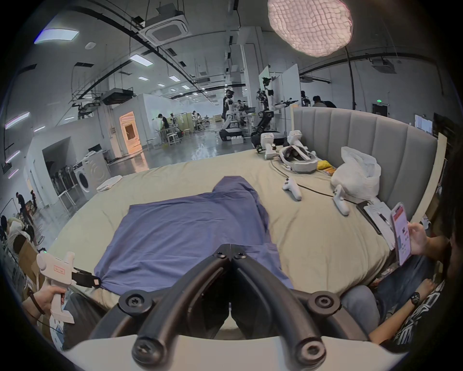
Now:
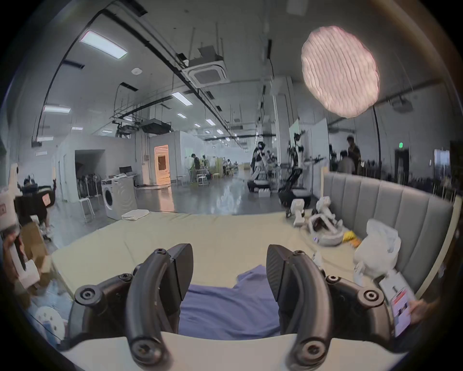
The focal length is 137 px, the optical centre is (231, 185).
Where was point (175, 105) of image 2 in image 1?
[134, 69]
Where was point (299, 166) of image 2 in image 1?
[270, 109]
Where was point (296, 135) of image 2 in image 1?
[265, 79]
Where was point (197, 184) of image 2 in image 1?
[168, 143]
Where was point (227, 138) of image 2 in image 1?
[194, 93]
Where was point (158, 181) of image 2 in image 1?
[129, 151]
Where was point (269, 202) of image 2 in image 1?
[242, 147]
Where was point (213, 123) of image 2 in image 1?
[177, 79]
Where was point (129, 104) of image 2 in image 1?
[87, 82]
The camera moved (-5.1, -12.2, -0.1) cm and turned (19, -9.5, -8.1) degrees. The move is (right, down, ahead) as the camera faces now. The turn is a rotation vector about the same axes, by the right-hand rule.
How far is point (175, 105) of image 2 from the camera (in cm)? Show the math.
Match in image 1: (134, 69)
Lens distortion: too large to triangulate
Depth ~ 641.5 cm
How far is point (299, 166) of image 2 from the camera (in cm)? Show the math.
Match in image 1: (270, 109)
Lens distortion: too large to triangulate
Depth ~ 250.1 cm
